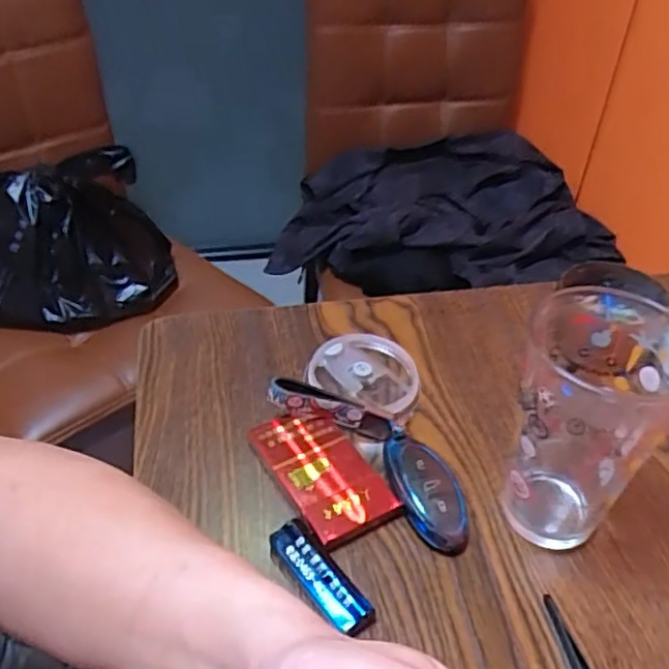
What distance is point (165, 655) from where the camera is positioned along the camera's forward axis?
298 millimetres

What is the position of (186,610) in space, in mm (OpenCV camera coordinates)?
(-65, 122, 302)

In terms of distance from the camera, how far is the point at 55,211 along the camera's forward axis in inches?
38.51

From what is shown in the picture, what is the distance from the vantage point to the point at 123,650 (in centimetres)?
31.1

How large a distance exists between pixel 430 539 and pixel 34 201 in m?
0.784

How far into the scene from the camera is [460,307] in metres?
0.595

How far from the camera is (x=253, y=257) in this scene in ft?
6.514

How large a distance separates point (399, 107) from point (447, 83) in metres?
0.097

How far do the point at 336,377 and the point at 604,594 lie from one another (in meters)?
0.226

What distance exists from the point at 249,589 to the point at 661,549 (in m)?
0.266

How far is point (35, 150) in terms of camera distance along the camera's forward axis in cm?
107.4

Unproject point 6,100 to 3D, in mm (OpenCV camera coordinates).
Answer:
(-492, -350, 1048)

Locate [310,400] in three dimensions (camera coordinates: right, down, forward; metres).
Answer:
(-0.016, 0.045, 0.465)

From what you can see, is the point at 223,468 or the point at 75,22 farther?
the point at 75,22

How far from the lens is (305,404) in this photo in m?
0.467

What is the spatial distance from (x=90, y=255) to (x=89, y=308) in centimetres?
7.7

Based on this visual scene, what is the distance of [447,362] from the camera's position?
0.542 m

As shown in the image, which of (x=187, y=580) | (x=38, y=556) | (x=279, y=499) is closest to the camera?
(x=187, y=580)

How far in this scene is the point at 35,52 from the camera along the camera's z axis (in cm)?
106.1

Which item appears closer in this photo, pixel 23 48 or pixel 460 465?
pixel 460 465

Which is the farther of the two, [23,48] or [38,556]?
[23,48]

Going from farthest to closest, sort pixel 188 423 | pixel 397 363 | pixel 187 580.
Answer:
pixel 397 363 → pixel 188 423 → pixel 187 580

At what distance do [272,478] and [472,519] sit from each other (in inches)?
5.08
